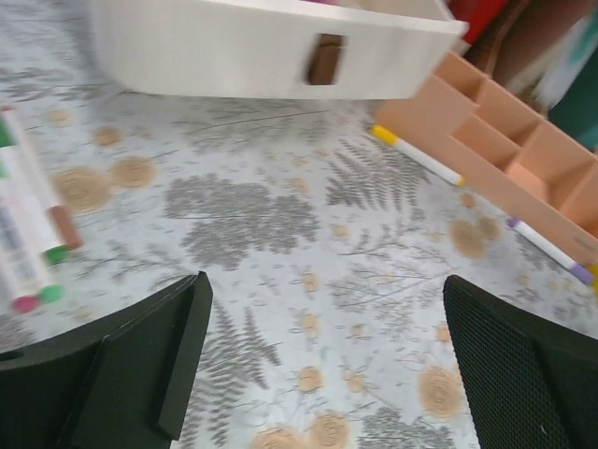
The peach organiser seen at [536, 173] lies to the gripper's right.
Compared with the fingertips, the yellow-capped marker seen at [379, 131] sits off to the side by 0.06 metres right.
From the lens, the peach organiser is about 0.50 metres away.
The gripper's remaining advance to be level with the yellow-capped marker seen at [379, 131] is 0.29 metres.
